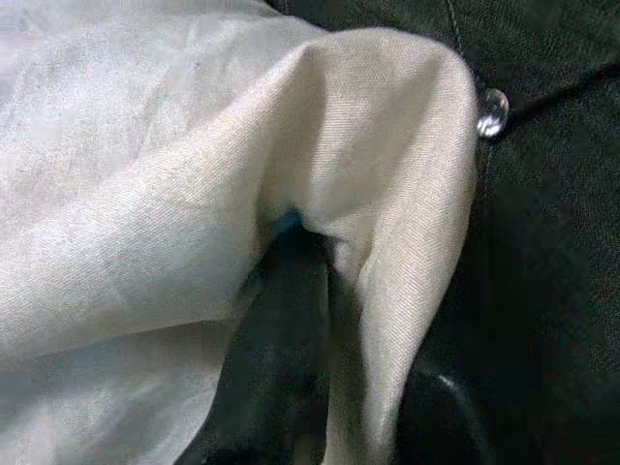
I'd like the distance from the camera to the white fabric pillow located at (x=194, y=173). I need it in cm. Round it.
6 centimetres
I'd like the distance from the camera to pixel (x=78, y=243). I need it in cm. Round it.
6 centimetres
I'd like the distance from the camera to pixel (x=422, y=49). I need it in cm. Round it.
7 centimetres
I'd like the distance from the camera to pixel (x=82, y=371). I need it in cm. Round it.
9 centimetres
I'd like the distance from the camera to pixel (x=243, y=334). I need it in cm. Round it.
6 centimetres
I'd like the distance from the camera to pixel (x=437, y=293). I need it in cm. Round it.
6 centimetres
